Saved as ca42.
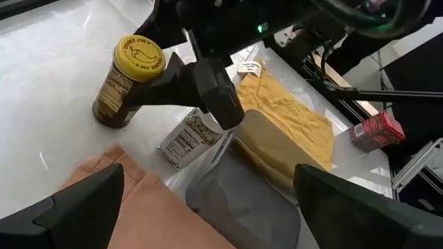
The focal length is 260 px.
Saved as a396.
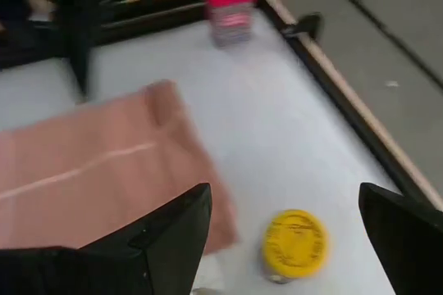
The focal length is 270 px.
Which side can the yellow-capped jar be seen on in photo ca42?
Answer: left
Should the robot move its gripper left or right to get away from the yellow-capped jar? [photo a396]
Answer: left
